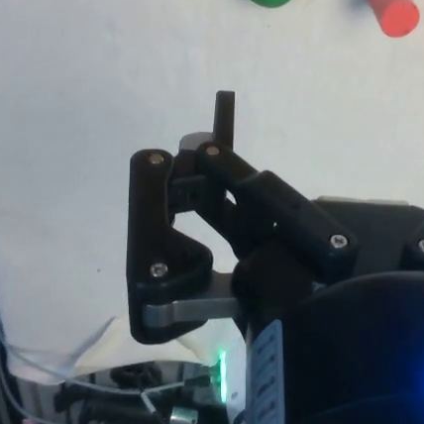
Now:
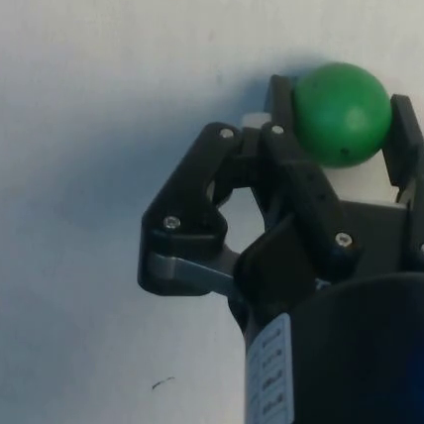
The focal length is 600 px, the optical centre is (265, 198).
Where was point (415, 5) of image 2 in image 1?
out of view
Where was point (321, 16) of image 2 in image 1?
out of view
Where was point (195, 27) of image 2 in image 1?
out of view
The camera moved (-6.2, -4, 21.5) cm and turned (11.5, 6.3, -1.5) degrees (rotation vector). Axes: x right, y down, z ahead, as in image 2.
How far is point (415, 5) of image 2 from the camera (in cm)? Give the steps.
Match in image 1: out of view, so can't triangulate
Estimated depth ≈ 25.4 cm
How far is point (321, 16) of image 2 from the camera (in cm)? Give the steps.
Match in image 1: out of view, so can't triangulate
Estimated depth ≈ 25.1 cm
